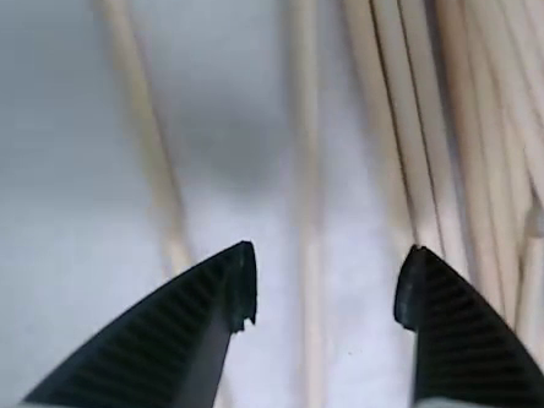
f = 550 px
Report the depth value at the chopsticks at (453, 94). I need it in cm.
Somewhere near 14.0 centimeters.
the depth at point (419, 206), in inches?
I'd estimate 5.9 inches.
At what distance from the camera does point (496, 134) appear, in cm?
14.3 centimeters from the camera.
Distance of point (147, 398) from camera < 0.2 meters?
yes
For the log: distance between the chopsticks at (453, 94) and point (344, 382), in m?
Just about 0.087 meters.
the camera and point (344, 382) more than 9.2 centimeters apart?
yes
